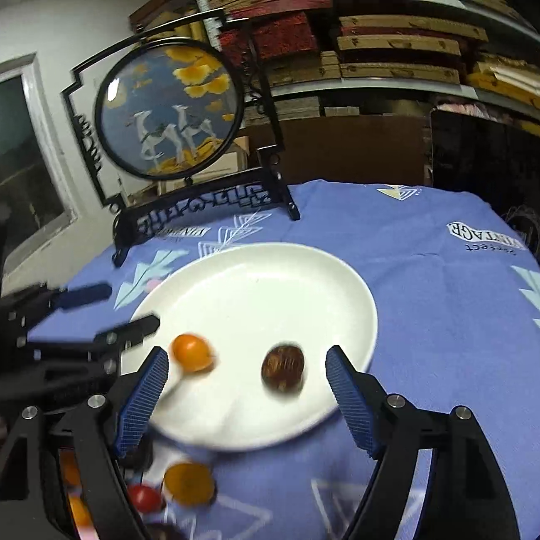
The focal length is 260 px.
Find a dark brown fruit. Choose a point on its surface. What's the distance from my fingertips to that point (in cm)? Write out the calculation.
Where the fingertips would meet: pixel (250, 353), depth ≈ 12.9 cm
Dark brown fruit: pixel (282, 368), depth ≈ 18.9 cm
Forward = object depth − fingertip depth = 18.9 − 12.9 = 6.0 cm
Right of the fingertips ≈ 2.6 cm
Down from the fingertips ≈ 3.0 cm
Total distance = √(forward² + right² + down²) = √(6.0² + 2.6² + 3.0²) = 7.2 cm
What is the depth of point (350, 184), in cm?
53.8
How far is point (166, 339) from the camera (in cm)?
27.3
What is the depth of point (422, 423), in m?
0.060
